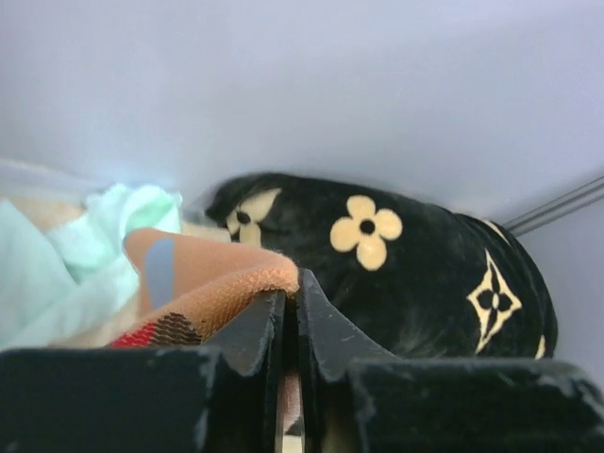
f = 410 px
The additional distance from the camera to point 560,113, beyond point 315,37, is 18.6 centimeters.
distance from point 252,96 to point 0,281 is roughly 32.6 centimeters
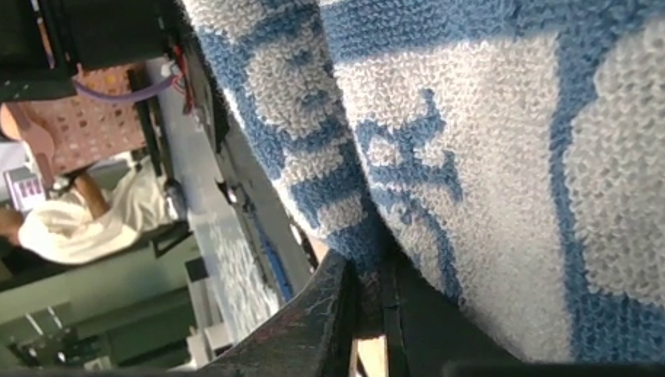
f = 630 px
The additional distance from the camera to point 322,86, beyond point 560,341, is 3.3 centimeters.
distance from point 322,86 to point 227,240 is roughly 40.7 centimeters
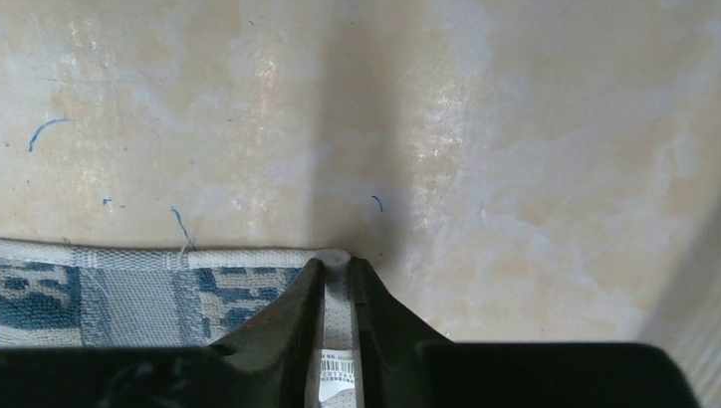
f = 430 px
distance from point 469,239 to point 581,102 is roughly 5.4 centimeters
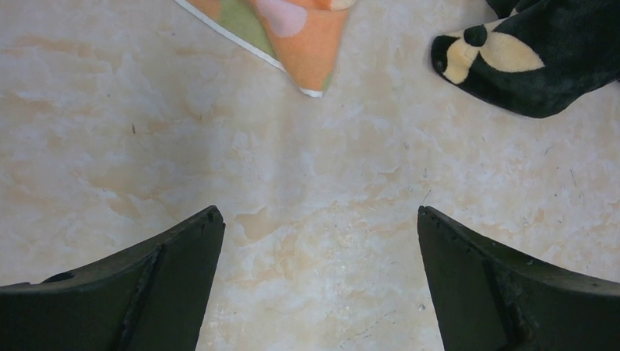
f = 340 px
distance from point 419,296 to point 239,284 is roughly 19.2 centimeters
